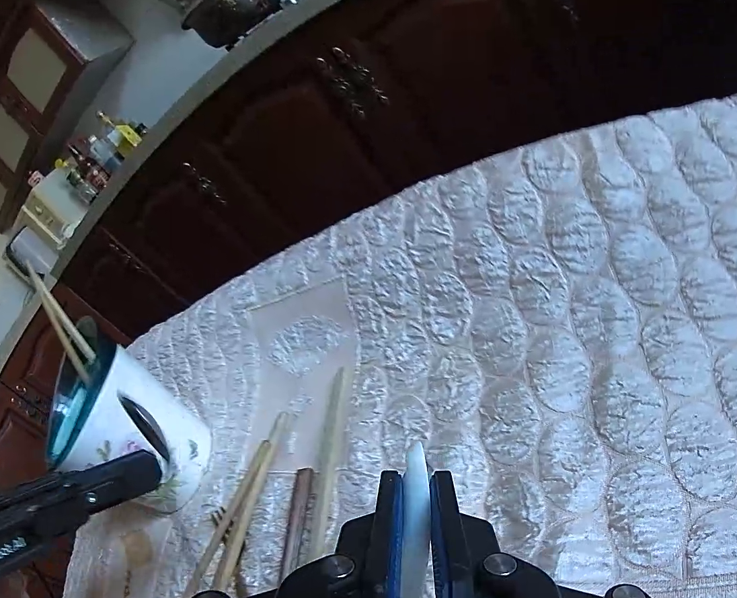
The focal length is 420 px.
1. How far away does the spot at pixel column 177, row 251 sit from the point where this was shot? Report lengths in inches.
~41.8 in
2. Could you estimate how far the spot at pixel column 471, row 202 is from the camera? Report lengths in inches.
~9.2 in
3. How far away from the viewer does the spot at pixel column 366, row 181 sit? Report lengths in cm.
~87.2 cm
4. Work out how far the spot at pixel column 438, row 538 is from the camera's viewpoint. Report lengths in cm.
~8.1 cm
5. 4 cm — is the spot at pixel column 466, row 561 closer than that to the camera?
No
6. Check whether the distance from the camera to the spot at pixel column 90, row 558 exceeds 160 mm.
Yes
